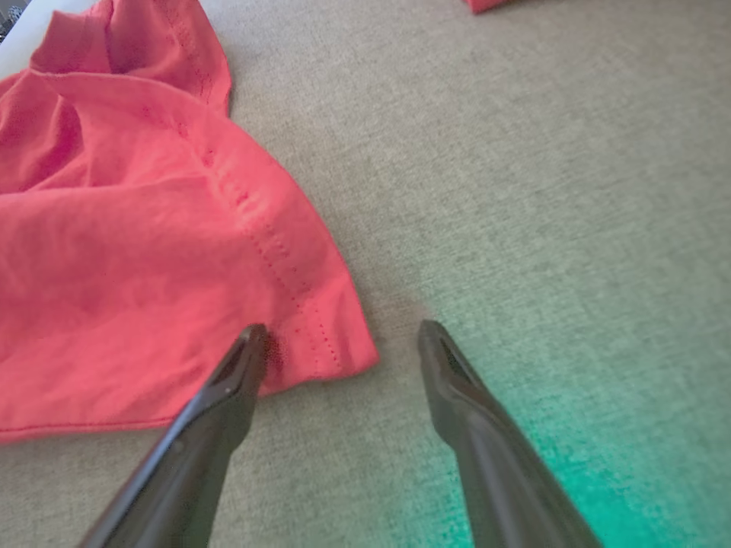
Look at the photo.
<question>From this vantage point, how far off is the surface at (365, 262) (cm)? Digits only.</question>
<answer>11.1</answer>
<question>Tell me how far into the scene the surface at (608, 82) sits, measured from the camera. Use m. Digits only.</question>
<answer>0.123</answer>
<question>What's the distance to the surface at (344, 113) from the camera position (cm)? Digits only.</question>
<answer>14.3</answer>
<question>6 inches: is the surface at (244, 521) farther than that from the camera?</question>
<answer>no</answer>
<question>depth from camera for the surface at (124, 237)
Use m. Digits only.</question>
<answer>0.105</answer>
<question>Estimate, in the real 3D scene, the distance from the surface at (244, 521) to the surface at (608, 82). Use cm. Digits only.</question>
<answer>16.4</answer>
